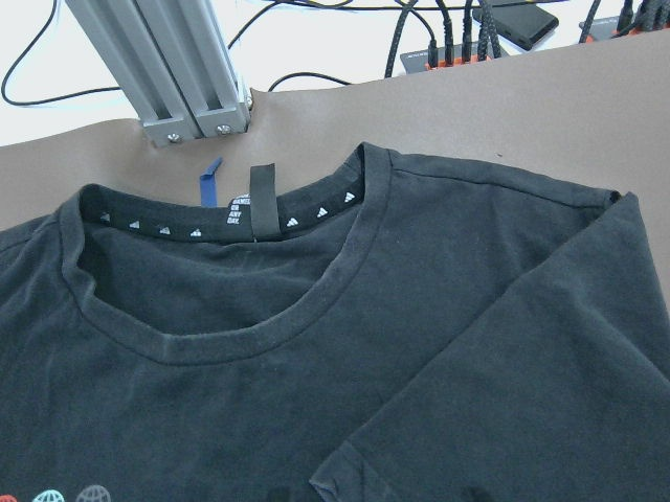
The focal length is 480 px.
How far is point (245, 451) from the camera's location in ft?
0.784

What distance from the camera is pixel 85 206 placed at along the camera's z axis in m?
0.300

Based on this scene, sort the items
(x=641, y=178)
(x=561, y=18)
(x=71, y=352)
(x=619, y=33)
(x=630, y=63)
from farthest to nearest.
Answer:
(x=561, y=18) → (x=619, y=33) → (x=630, y=63) → (x=641, y=178) → (x=71, y=352)

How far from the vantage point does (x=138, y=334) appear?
0.869 feet

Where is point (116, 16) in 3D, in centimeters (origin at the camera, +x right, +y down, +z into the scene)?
(-10.8, -11.5, 23.7)

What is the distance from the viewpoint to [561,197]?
0.937ft

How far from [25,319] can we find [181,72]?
0.166m

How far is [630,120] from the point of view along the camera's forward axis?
30.8cm

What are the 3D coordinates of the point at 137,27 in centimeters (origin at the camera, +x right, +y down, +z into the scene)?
(-10.0, -11.2, 24.3)

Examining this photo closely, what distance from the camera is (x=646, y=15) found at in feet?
1.353

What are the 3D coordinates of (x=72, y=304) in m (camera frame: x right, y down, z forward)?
(-0.150, 0.032, 0.275)

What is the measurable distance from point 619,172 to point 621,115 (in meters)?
0.044

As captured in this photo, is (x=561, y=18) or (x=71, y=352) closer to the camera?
(x=71, y=352)

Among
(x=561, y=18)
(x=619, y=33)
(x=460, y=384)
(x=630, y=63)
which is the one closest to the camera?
(x=460, y=384)

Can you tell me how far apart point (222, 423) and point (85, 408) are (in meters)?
0.074

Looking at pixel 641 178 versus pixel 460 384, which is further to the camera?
pixel 641 178

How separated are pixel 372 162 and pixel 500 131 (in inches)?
3.55

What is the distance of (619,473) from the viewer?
8.80 inches

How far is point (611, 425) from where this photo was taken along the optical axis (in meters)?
0.229

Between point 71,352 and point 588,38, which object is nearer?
point 71,352

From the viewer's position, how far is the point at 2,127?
1.625ft

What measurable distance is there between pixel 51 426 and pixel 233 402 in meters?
0.096

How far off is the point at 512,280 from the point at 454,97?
136 millimetres
